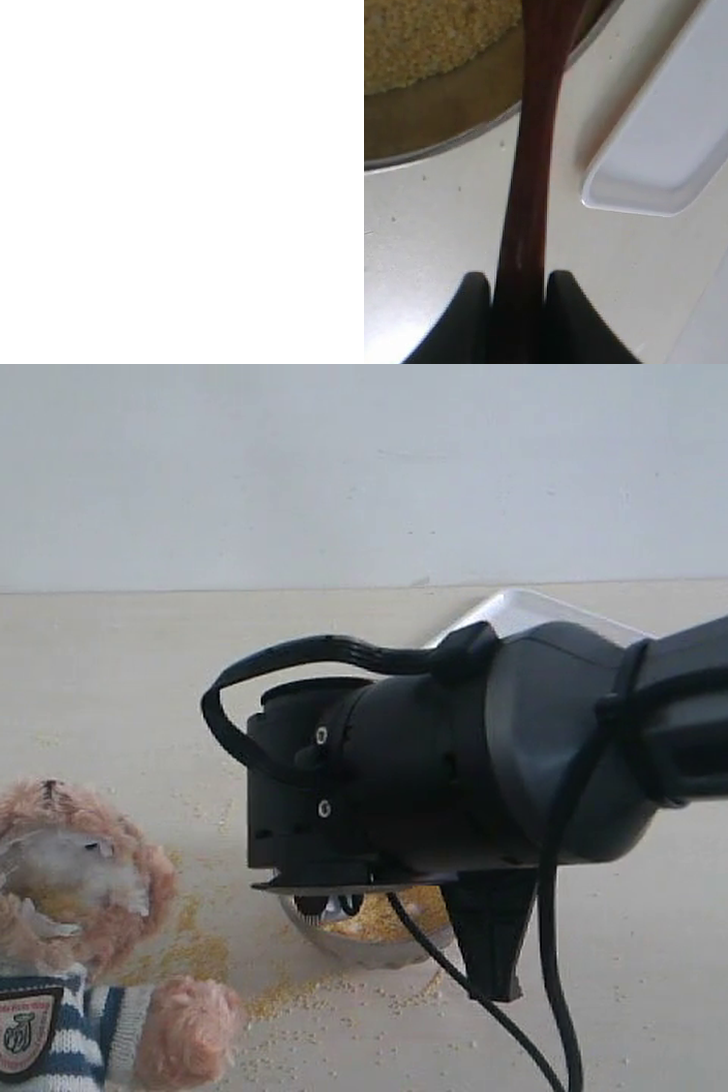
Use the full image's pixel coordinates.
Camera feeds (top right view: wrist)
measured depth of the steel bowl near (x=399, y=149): 11.8 cm
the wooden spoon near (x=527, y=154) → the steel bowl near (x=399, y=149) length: 3.1 cm
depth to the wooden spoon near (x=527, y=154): 11.1 cm
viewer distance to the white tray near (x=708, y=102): 35.8 cm
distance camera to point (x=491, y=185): 25.5 cm
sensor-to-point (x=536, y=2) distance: 11.6 cm
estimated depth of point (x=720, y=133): 40.6 cm
